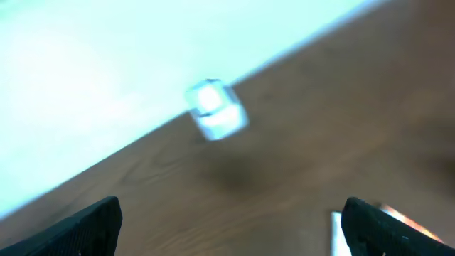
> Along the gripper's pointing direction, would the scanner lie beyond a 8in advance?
Yes
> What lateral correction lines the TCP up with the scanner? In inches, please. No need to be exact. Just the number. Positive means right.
-1
